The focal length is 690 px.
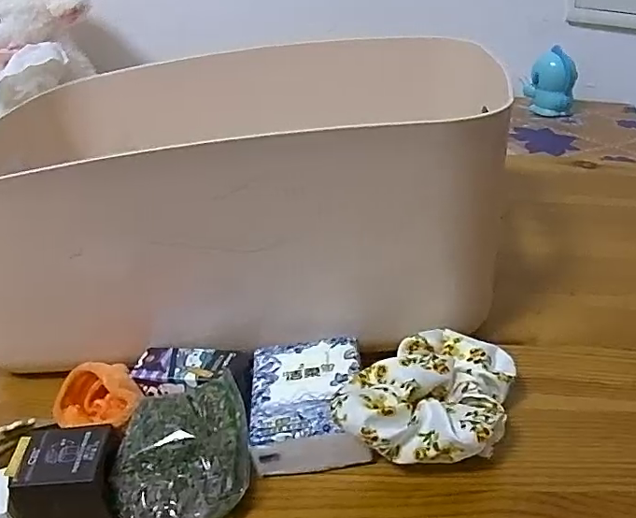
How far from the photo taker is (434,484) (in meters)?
0.26

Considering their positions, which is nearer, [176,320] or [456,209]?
[456,209]

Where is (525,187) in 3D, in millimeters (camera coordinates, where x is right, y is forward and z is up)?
(152, 508, 57)

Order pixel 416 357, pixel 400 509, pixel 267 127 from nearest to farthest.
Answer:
pixel 400 509
pixel 416 357
pixel 267 127

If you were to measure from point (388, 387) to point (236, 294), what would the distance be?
8.4 cm

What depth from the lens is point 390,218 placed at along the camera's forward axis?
0.941 feet

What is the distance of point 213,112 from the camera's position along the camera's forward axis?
1.563 ft

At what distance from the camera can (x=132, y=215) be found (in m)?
0.29

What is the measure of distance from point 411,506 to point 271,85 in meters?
0.31

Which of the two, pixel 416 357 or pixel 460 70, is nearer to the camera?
pixel 416 357

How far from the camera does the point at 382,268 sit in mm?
301

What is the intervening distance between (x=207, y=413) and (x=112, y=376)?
58 millimetres

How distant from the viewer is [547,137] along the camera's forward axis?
0.61 metres

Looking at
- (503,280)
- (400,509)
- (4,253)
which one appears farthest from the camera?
(503,280)

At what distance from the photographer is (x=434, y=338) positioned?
29.9 cm

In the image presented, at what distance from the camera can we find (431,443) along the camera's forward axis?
249mm

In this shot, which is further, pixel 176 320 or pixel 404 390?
pixel 176 320

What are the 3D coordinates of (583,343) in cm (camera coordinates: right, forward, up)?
(13.2, 32.8, -3.9)

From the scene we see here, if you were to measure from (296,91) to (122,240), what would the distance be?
207 mm

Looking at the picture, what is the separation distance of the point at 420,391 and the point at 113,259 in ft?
0.48

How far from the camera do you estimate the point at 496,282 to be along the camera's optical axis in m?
0.39

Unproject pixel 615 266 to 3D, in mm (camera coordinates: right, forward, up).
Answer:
(177, 394, 1)

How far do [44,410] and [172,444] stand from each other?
0.12 meters
